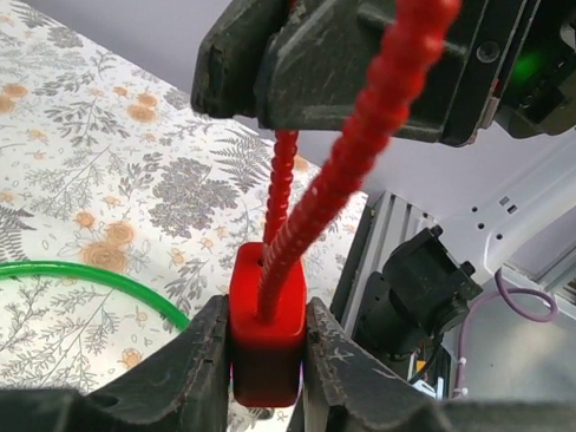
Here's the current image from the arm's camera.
**Question:** Which object lies further away from the lens, point (537, 183) or point (385, 13)? Reply in plain English.
**Answer:** Point (537, 183).

**Question:** What is the distance between the camera and point (31, 82) (millimeters)? Roughly is fine. Reply in plain English.
**Answer:** 664 millimetres or so.

**Question:** If I drew a straight line from point (551, 342) to point (385, 13), how long would it be (millimeters)? Roughly is fine. Reply in plain English.
**Answer:** Roughly 727 millimetres in a straight line.

**Question:** Which one is farther, camera-wise: point (551, 342) or point (432, 102)? Reply in plain English.
**Answer:** Point (551, 342) is more distant.

**Question:** Distance of point (20, 294) from the lens (millimeters)? Roughly is fine. Reply in plain English.
**Answer:** About 437 millimetres from the camera.

**Question:** How far into the scene is point (306, 227), counting from the camera (millimeters)? Roughly is fine. Reply in plain English.
**Answer:** Close to 82 millimetres.

**Question:** What's the 3D distance point (306, 227) to point (432, 102) (millimeters)? Roughly is fine. Reply in plain English.
**Answer:** It's about 78 millimetres.

**Question:** Distance between point (20, 294) and point (537, 183) please
(Unit: millimeters) Roughly is fine. Reply in plain English.
**Answer:** Just about 467 millimetres.

